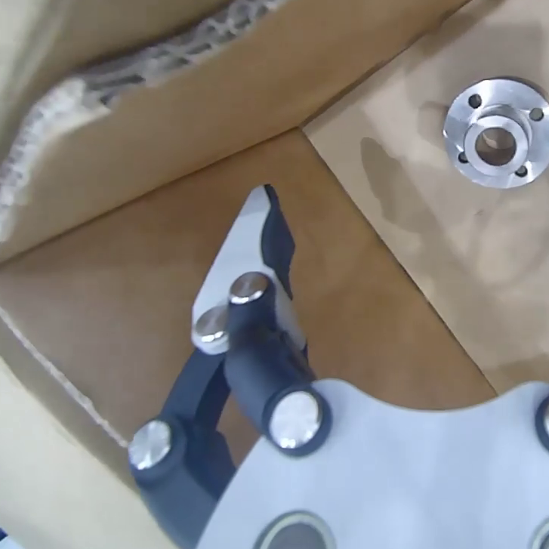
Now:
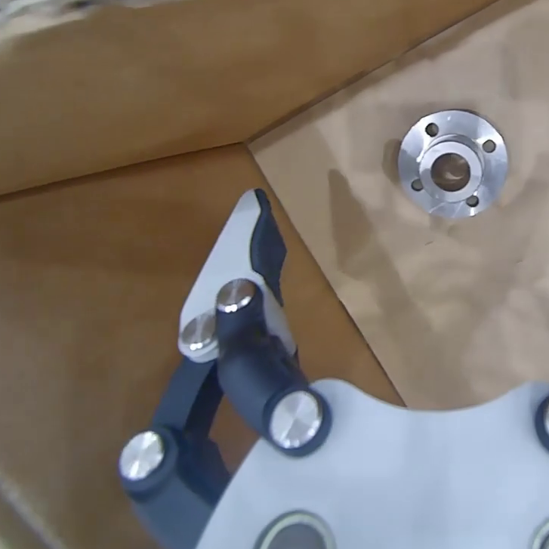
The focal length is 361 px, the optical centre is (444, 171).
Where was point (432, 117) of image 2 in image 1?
[475, 87]
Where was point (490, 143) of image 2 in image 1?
[537, 111]
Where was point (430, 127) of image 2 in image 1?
[473, 99]
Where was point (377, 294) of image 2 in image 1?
[433, 260]
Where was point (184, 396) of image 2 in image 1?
on the gripper
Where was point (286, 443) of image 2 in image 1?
on the gripper
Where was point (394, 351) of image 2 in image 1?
[454, 310]
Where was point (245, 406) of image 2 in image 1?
on the gripper
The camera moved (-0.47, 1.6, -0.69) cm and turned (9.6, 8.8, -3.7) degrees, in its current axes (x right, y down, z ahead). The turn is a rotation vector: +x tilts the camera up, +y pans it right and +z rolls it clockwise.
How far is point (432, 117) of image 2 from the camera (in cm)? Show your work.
Match in image 1: (475, 87)
Lens distortion: small
With the camera's turn undone = (475, 87) rotated by (-9.6, -8.8, 3.7) degrees = (423, 149)
Parallax in y = 149 - 117 = 32 px
Pixels from centre = 149 - 171 = -22 px
Depth = (focal length · move down - pixels from centre · move ahead) / parallax = (361 · 1.6 - (-22) · (-0.69)) / 32 = (577.6 - 15.18) / 32 = 562.42 / 32 = 17.6 cm
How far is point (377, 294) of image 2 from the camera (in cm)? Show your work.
Match in image 1: (433, 260)
Lens distortion: small
With the camera's turn undone = (433, 260) rotated by (-9.6, -8.8, 3.7) degrees = (366, 327)
Parallax in y = 327 - 294 = 33 px
Pixels from centre = 327 - 171 = 156 px
Depth = (focal length · move down - pixels from centre · move ahead) / parallax = (361 · 1.6 - 156 · (-0.69)) / 33 = (577.6 - (-107.64)) / 33 = 685.24 / 33 = 20.8 cm
